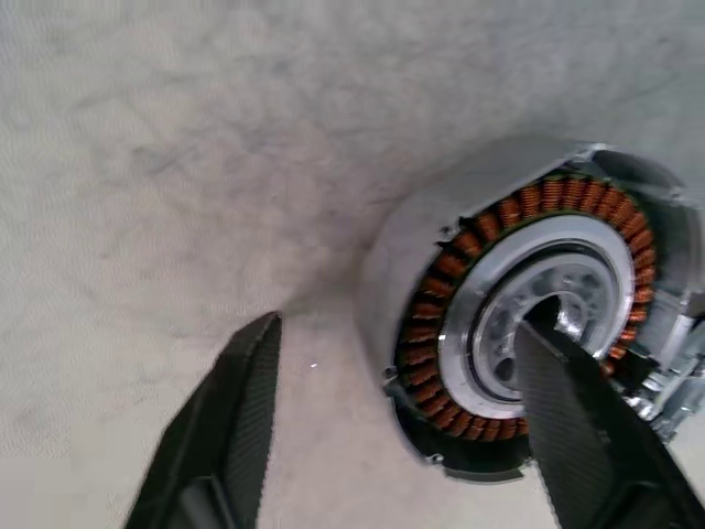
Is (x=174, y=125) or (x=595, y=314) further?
(x=595, y=314)

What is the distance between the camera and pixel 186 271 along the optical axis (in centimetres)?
9.4

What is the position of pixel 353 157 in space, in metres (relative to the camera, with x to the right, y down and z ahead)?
(0.001, -0.024, 0.096)

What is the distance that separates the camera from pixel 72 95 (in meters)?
0.08

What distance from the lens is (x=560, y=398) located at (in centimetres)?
7.9

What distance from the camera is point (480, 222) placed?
88 mm

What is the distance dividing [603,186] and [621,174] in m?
0.01

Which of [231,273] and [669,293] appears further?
[669,293]

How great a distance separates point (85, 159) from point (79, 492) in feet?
0.27

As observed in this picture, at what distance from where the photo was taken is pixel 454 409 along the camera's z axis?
109 millimetres

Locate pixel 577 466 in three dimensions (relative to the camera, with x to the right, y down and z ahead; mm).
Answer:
(39, 34, 73)

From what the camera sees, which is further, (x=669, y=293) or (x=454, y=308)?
(x=669, y=293)

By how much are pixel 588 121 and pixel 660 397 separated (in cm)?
8.2

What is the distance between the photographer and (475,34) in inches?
3.74

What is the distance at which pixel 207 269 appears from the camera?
9.5 cm

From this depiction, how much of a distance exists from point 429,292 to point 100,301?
0.07m

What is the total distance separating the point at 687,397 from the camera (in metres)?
0.13

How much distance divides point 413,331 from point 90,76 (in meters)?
0.08

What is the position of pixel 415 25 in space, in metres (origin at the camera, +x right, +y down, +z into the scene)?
(0.014, -0.050, 0.089)

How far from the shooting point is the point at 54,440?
0.10m

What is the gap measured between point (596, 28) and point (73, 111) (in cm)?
11.8
